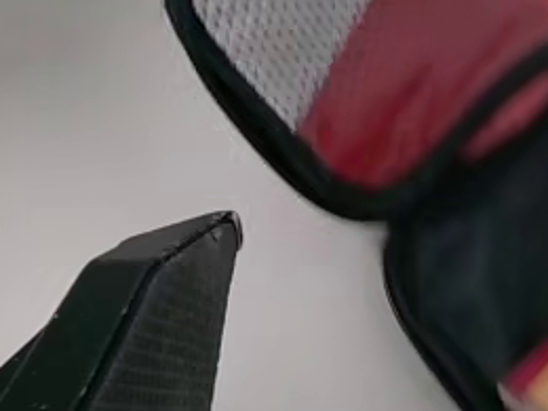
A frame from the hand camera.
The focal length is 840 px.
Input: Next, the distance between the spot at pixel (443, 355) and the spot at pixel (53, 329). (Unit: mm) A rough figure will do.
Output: 201 mm
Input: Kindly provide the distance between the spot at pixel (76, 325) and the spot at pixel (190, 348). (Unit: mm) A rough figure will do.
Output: 17 mm
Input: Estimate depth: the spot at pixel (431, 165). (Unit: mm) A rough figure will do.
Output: 286 mm
